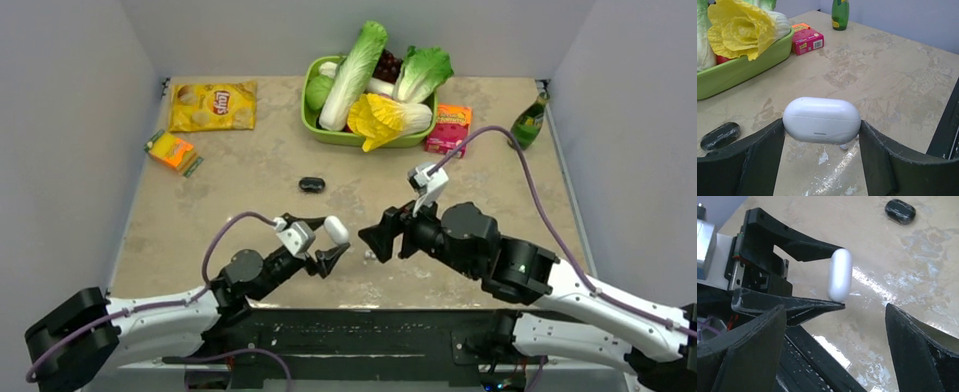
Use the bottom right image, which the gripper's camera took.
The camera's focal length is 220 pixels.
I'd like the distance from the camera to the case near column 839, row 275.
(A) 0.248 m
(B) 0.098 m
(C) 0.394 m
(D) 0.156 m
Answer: (A) 0.248 m
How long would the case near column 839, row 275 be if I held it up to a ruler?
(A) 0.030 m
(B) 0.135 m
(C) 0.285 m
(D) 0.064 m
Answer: (D) 0.064 m
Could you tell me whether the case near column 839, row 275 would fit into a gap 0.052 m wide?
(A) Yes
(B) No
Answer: (A) Yes
